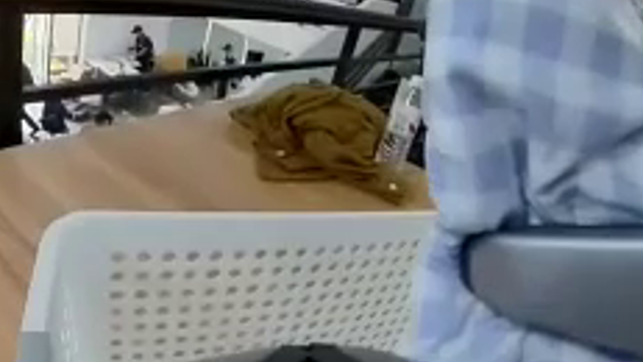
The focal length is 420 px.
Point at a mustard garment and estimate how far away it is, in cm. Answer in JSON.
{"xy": [315, 132], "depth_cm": 82.5}
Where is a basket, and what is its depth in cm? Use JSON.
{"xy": [226, 274], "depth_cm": 27.9}
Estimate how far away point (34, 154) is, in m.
0.621
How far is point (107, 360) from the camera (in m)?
0.265
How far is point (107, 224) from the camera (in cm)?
23.4
